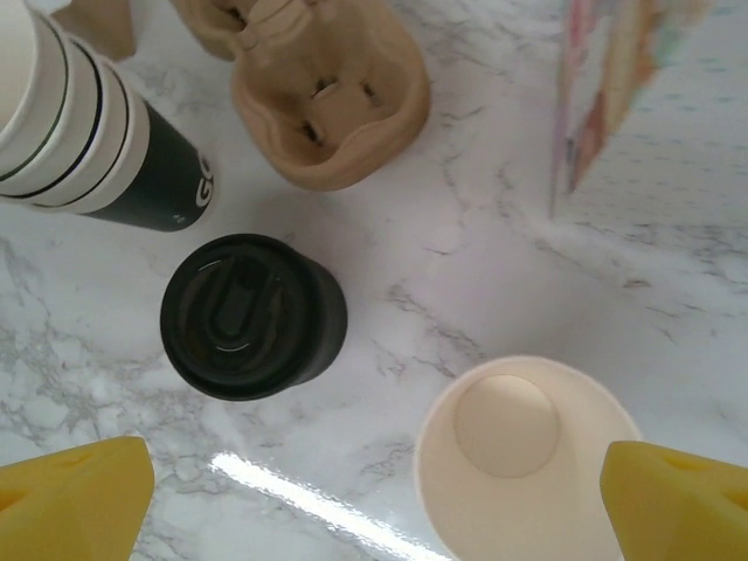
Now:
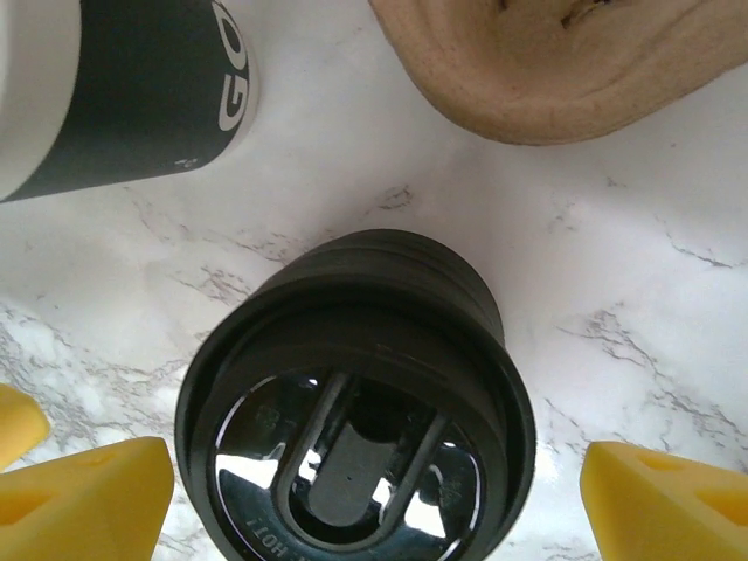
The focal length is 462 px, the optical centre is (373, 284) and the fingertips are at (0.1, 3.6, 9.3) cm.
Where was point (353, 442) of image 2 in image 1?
[235, 289]
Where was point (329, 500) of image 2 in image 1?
[225, 319]
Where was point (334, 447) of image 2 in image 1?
[228, 292]
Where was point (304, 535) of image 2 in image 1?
[214, 339]
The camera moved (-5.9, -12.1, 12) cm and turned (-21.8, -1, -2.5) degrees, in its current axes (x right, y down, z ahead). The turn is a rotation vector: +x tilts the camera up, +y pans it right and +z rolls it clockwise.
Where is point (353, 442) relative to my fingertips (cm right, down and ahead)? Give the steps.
In image 1: (235, 289)
Lens distortion: small
With the camera's turn undone = (235, 289) rotated by (21.8, 1, 2.5) degrees = (238, 99)
Parallax in y = 99 - 442 = -343 px
Pixels from centre = 99 - 284 = -185 px
Depth = (focal length · move down - pixels from centre · move ahead) / parallax = (462 · (-12.1) - (-185) · 12) / (-343) = (-5590.2 - (-2220)) / (-343) = -3370.2 / (-343) = 9.8 cm
Right of the camera = (x - centre x) · depth / focal length = (353 - 373) · 9.8 / 462 = -0.4 cm
Down from the camera = (y - centre y) · depth / focal length = (442 - 284) · 9.8 / 462 = 3.4 cm
Offset = (right, down, depth) - fingertips = (-0.4, 3.4, 9.8) - (0.1, 3.6, 9.3) = (-0.5, -0.2, 0.5) cm
If I closed now, would that point be between the fingertips? maybe
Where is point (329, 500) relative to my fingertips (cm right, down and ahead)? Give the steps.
In image 1: (225, 319)
Lens distortion: small
With the camera's turn undone = (225, 319) rotated by (21.8, 1, 2.5) degrees = (230, 132)
Parallax in y = 132 - 500 = -368 px
Pixels from centre = 132 - 284 = -152 px
Depth = (focal length · move down - pixels from centre · move ahead) / parallax = (462 · (-12.1) - (-152) · 12) / (-368) = (-5590.2 - (-1824)) / (-368) = -3766.2 / (-368) = 10.2 cm
Right of the camera = (x - centre x) · depth / focal length = (329 - 373) · 10.2 / 462 = -1.0 cm
Down from the camera = (y - centre y) · depth / focal length = (500 - 284) · 10.2 / 462 = 4.8 cm
Offset = (right, down, depth) - fingertips = (-1.0, 4.8, 10.2) - (0.1, 3.6, 9.3) = (-1.1, 1.2, 0.9) cm
If I closed now, would that point be between the fingertips? maybe
